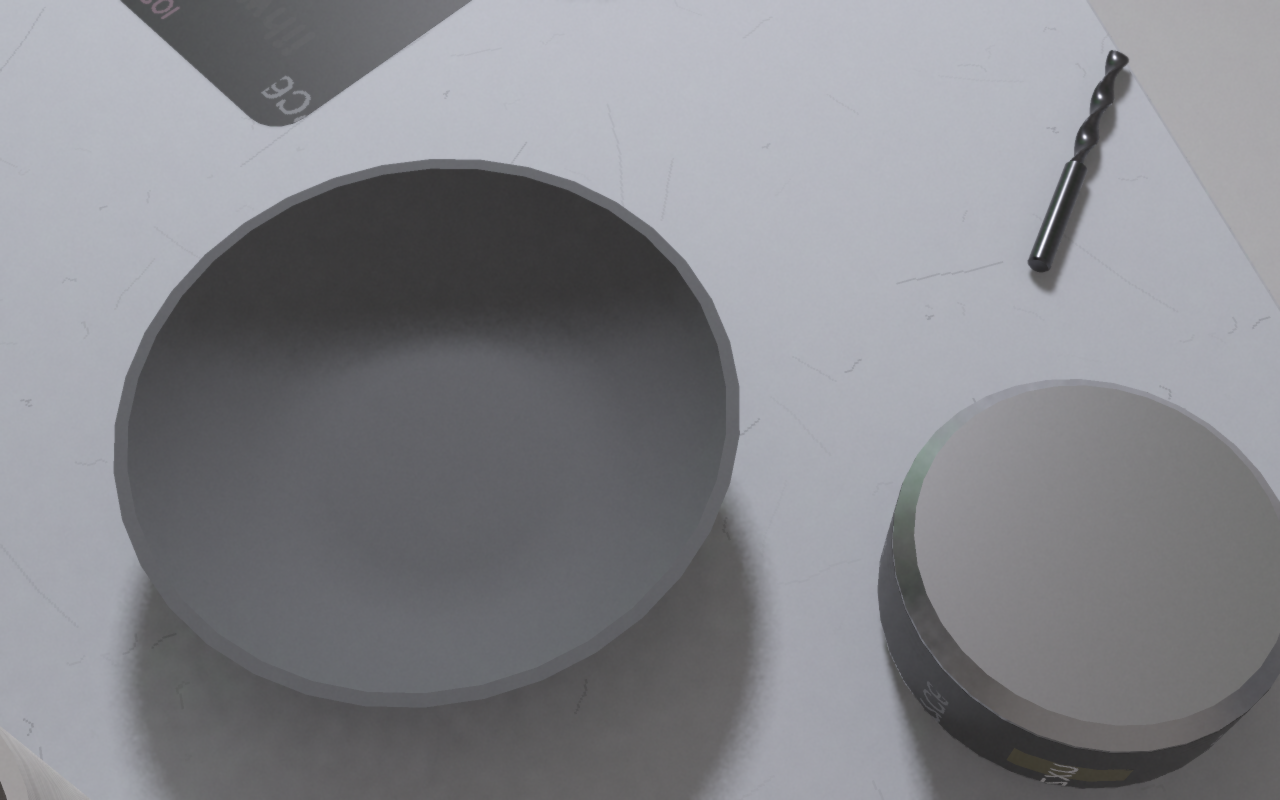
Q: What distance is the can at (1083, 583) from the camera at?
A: Roughly 0.313 metres
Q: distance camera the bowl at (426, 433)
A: Roughly 0.368 metres
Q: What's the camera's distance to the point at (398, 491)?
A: Roughly 0.361 metres
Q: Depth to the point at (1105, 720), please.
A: Roughly 0.299 metres
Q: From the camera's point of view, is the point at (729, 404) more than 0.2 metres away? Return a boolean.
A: True
